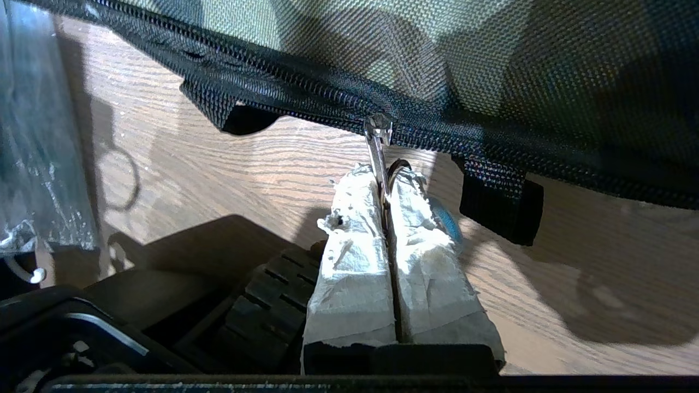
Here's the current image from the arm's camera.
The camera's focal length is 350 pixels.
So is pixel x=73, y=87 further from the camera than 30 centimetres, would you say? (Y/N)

Y

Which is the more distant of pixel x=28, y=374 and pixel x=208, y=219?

pixel x=208, y=219

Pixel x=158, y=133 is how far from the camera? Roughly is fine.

40 centimetres

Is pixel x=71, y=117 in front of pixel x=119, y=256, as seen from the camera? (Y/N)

Y

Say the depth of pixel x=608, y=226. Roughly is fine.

26 centimetres

